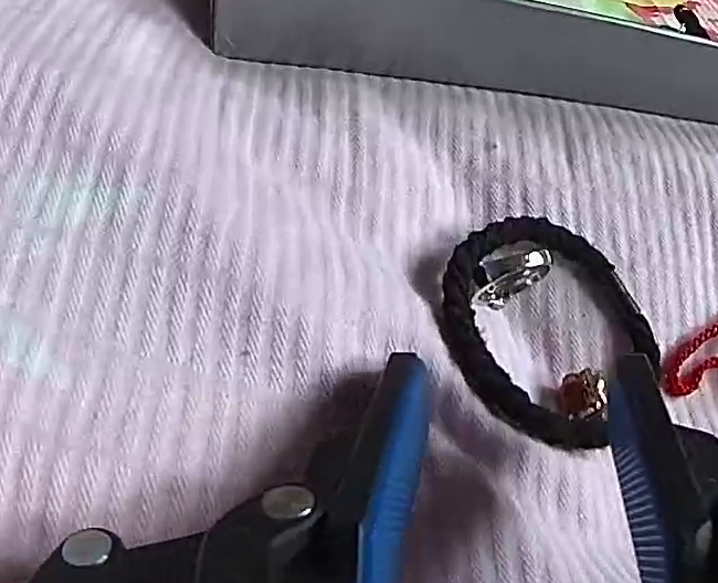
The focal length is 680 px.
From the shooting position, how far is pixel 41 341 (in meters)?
0.104

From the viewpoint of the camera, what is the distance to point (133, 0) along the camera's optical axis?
0.518 feet

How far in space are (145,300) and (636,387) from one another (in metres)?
0.084

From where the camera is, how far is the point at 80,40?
0.463 ft

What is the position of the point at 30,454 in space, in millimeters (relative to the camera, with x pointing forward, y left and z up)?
(94, 51, -26)

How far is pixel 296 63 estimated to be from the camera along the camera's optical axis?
0.174 m

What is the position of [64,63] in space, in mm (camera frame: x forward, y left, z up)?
(135, 67, 47)

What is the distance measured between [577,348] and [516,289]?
1.9cm

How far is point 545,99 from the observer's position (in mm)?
184

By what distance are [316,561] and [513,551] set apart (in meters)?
0.048

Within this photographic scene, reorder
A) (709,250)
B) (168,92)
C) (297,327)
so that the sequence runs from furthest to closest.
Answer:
1. (709,250)
2. (168,92)
3. (297,327)

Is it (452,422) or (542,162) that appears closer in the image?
(452,422)

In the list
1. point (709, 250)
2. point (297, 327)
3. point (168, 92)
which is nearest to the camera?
point (297, 327)

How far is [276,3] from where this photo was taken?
6.25 inches

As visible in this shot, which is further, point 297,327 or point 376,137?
point 376,137

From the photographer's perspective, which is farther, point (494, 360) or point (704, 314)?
point (704, 314)

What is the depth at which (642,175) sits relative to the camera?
0.567 feet

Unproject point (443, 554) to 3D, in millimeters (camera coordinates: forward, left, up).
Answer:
(109, -12, -45)

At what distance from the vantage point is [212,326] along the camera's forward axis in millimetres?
117

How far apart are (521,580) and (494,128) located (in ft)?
0.377

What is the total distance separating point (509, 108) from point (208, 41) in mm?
85

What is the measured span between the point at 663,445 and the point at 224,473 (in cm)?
6.7

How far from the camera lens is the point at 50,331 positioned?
106mm
